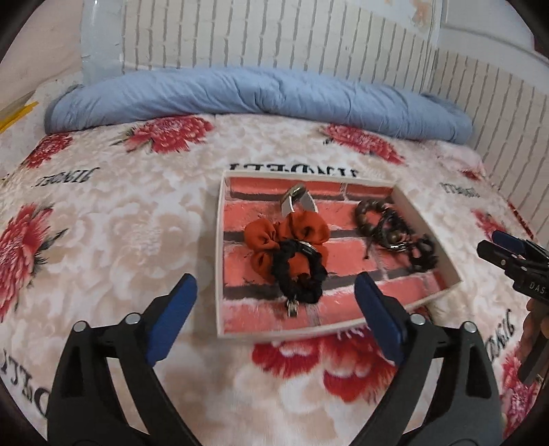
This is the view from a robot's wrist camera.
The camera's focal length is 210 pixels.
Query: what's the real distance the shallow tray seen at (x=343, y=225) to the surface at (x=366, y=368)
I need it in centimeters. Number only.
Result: 20.2
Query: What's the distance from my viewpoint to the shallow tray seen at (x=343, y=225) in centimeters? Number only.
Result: 30.4
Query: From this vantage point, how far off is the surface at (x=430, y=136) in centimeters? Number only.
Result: 68.3
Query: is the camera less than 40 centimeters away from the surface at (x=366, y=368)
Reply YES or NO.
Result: YES
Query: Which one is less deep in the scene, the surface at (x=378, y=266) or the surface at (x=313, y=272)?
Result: surface at (x=313, y=272)
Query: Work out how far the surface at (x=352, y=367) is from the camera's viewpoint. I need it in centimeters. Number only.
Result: 16.0
